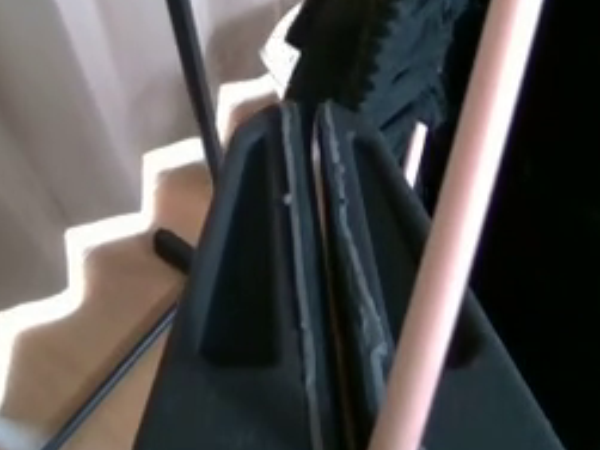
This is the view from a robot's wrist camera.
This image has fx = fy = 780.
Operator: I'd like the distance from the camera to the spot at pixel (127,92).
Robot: 114.7 centimetres
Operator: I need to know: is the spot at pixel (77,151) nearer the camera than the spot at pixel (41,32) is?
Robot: no
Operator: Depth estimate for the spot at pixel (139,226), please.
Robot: 135.6 centimetres
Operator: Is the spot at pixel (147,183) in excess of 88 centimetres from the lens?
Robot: yes
